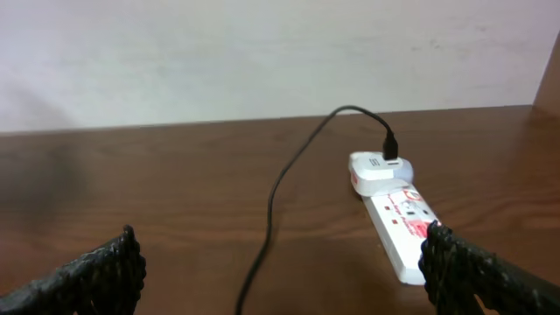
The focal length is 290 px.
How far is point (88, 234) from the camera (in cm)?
34.4
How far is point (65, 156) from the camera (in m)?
0.524
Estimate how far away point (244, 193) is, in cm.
39.7
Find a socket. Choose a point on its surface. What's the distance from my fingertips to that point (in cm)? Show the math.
Where the fingertips would meet: pixel (276, 260), depth ≈ 9.5 cm
Socket: pixel (398, 214), depth ≈ 30.7 cm
Forward = object depth − fingertip depth = 30.7 − 9.5 = 21.2 cm
Right of the fingertips ≈ 13.1 cm
Down from the fingertips ≈ 2.9 cm
Total distance = √(forward² + right² + down²) = √(21.2² + 13.1² + 2.9²) = 25.1 cm
